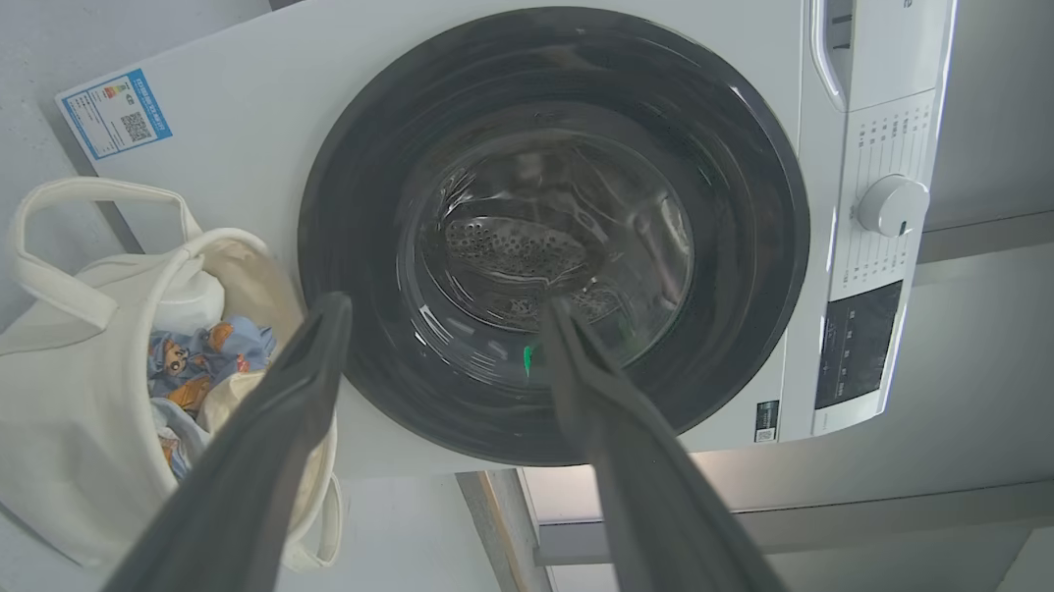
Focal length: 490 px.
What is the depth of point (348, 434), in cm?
67.6
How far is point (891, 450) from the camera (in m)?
1.62
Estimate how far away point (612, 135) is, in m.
0.45
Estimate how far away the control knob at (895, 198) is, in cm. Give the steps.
True size ≈ 5.7 cm
Endpoints: (883, 234), (903, 176)
Size in the image = √((903 - 883)² + (234 - 176)²) = 61 px
Distance from the camera = focal length × true size / size in the image = 490 × 5.7 / 61 = 45.8 cm
